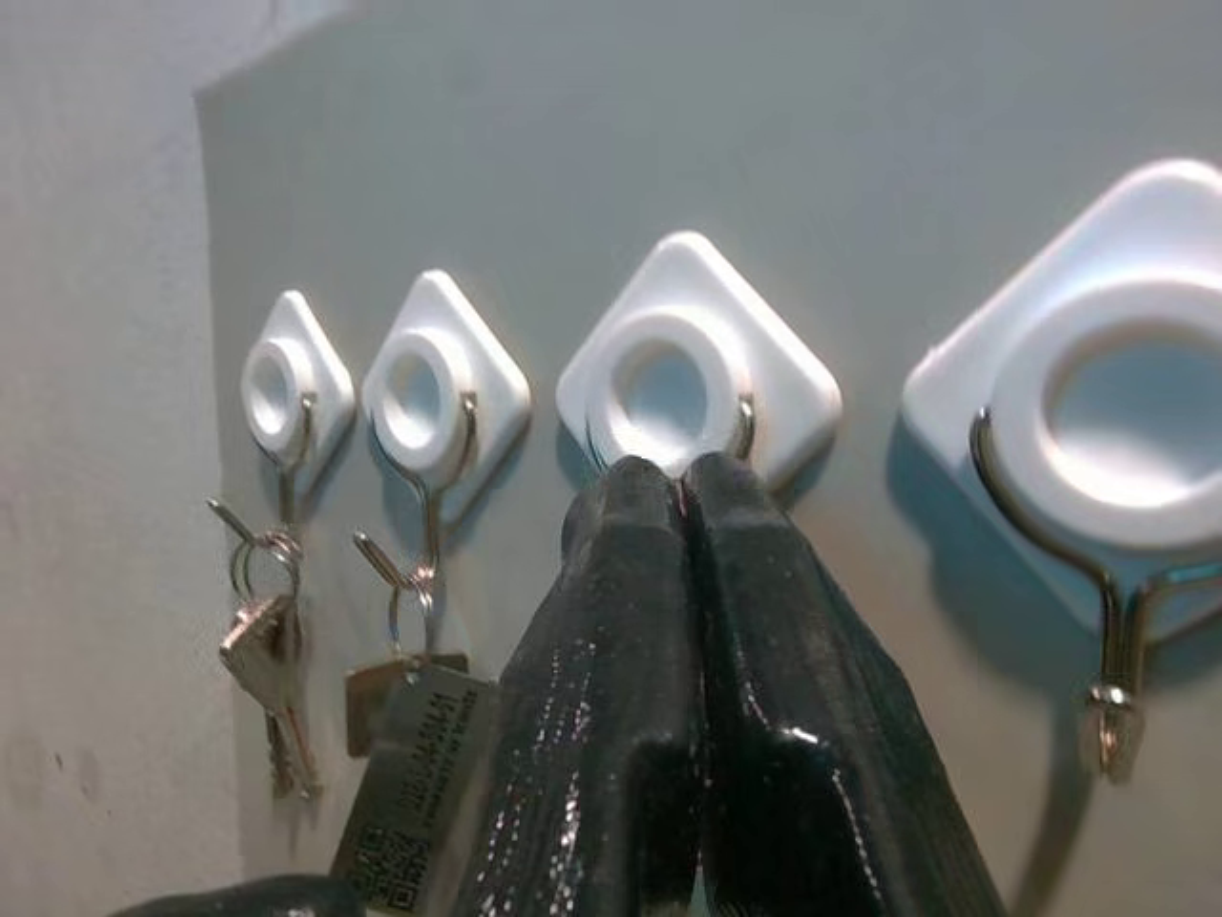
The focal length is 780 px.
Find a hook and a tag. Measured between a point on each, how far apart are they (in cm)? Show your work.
Hook: pixel (1114, 721), depth ≈ 8.8 cm
Tag: pixel (440, 717), depth ≈ 15.3 cm
Gap in the image plane ≈ 9.4 cm
Depth gap = 15.3 − 8.8 = 6.5 cm
Straight-line distance = √(gap in the image plane² + depth gap²) = √(9.4² + 6.5²) = 11.4 cm
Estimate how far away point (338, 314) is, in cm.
18.8
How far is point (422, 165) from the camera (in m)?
0.165
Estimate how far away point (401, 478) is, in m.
0.174
